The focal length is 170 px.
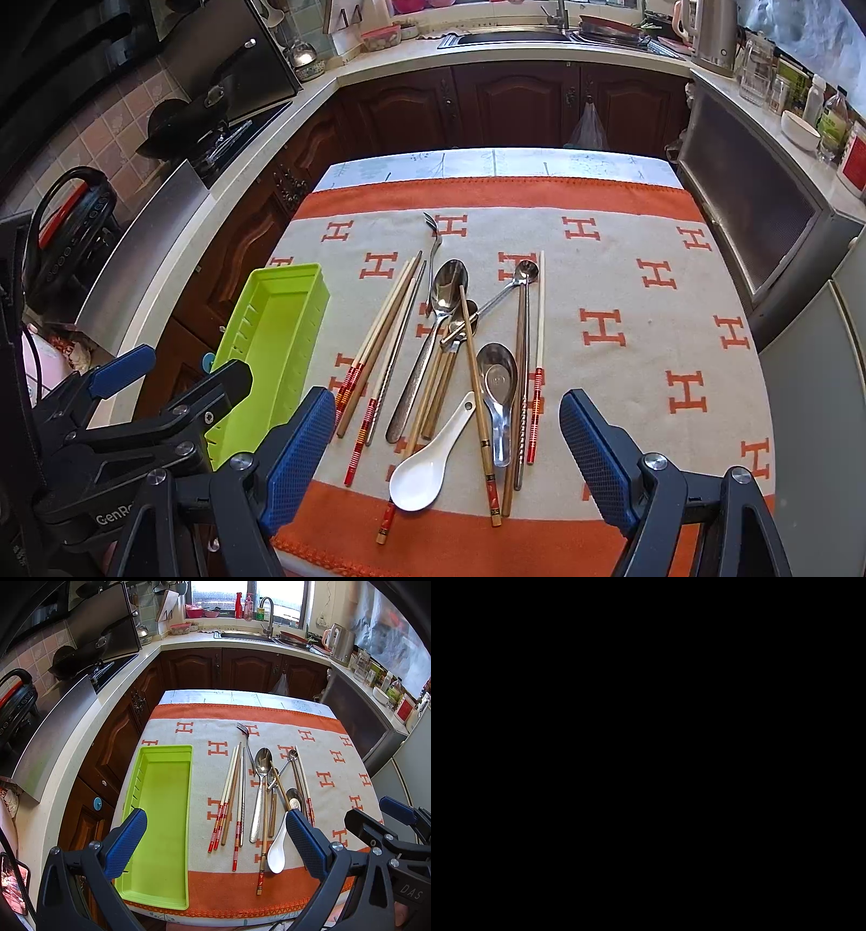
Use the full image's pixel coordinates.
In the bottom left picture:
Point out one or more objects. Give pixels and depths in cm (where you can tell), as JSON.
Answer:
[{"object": "sink", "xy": [248, 635], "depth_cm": 94.7}, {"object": "cloth-covered table", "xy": [331, 753], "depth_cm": 39.3}, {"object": "kettle", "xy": [342, 644]}, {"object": "wok", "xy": [88, 653]}, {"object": "empty lime green tray", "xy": [161, 810], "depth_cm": 29.8}, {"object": "white ceramic spoon", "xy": [277, 850], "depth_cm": 24.6}]

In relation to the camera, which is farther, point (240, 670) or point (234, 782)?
point (240, 670)

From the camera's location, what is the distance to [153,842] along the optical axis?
26.0cm

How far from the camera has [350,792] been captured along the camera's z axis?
1.039 feet

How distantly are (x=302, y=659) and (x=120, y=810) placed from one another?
1.16 m

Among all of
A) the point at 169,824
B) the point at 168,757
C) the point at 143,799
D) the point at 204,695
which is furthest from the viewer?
the point at 204,695

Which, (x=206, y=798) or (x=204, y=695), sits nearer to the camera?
(x=206, y=798)

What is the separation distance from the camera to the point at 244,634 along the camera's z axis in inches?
38.96

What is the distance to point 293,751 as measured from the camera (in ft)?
1.25

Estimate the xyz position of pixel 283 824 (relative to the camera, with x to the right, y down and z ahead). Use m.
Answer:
(0.129, 0.113, 0.277)

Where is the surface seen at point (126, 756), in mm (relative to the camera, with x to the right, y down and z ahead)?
(-329, -29, 557)

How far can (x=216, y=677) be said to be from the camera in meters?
0.92

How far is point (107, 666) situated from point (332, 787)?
0.96 m

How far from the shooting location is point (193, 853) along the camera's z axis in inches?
10.03

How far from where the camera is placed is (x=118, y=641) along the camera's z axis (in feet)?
1.96

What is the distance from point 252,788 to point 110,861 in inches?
11.88

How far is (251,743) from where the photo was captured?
40.5cm

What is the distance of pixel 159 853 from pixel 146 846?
2.9cm
